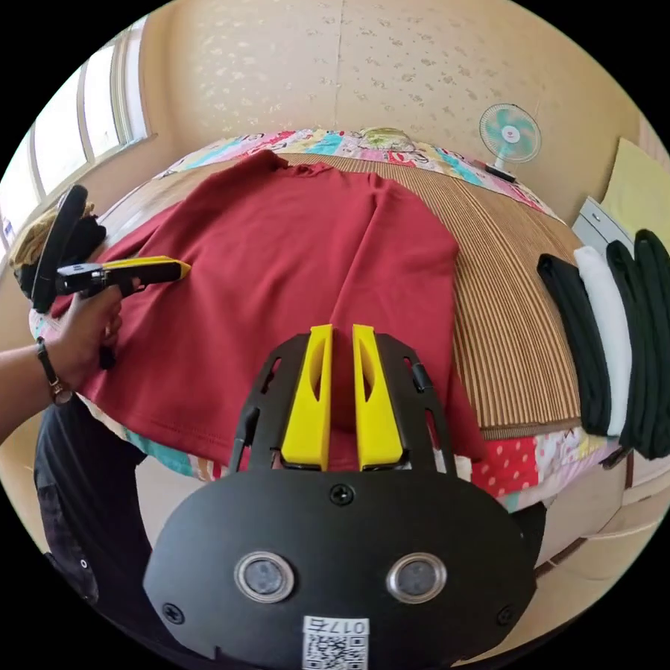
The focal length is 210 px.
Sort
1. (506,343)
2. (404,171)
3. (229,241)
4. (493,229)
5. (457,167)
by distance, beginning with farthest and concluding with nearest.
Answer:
1. (457,167)
2. (404,171)
3. (493,229)
4. (229,241)
5. (506,343)

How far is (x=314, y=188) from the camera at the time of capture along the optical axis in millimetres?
409

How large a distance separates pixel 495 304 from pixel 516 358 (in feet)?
0.300

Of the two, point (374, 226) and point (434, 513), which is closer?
point (434, 513)

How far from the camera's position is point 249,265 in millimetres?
261

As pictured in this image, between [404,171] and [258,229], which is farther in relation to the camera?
[404,171]

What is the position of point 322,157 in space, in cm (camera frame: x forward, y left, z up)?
(64.8, 5.6, 69.0)

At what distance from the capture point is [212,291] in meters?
0.231

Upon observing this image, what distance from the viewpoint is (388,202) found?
33.3 centimetres

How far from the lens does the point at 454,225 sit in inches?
15.19

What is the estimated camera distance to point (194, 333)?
20.1cm

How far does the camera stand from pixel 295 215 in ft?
1.104

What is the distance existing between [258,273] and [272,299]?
0.174ft

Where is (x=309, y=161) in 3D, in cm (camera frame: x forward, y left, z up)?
(60.8, 9.8, 62.9)

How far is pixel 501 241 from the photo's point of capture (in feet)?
1.227

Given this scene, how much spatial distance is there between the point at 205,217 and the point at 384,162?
71.3 centimetres

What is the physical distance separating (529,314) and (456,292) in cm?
15.5

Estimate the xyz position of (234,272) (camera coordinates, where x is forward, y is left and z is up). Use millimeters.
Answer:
(253, 133, 82)

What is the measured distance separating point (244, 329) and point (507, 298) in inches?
15.35

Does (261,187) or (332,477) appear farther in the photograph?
(261,187)

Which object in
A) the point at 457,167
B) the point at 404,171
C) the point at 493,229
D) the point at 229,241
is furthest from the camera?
the point at 457,167

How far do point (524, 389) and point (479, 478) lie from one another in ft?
0.414

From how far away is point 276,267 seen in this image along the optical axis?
258 mm
